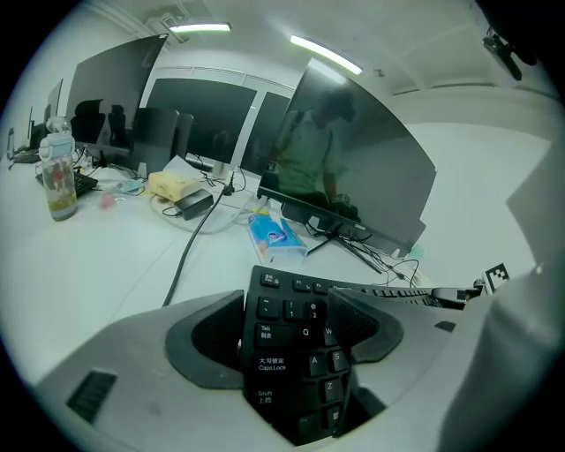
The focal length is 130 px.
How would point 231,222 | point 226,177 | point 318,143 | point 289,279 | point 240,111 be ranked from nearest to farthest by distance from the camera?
point 289,279, point 318,143, point 231,222, point 240,111, point 226,177

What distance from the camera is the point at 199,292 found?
0.155 meters

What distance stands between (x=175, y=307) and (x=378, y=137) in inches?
17.95

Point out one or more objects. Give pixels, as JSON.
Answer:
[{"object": "bottle", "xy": [56, 177]}]

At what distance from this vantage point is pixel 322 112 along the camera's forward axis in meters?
0.233

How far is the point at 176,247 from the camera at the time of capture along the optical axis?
0.194 metres

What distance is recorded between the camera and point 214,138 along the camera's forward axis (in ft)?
1.566

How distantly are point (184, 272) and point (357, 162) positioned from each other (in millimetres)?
418

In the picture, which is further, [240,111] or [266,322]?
[240,111]

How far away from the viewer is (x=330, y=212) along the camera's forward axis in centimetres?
32.8

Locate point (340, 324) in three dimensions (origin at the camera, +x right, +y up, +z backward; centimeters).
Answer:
(3.5, -6.3, -7.1)

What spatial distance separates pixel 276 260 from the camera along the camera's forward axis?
25.2 cm

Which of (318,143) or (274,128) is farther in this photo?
(274,128)

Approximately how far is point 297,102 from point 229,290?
0.372 m

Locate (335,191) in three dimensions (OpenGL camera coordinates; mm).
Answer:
(118, 84, -307)

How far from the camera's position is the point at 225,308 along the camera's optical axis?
6.4 cm

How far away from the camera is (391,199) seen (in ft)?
1.135

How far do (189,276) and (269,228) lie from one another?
17.0cm
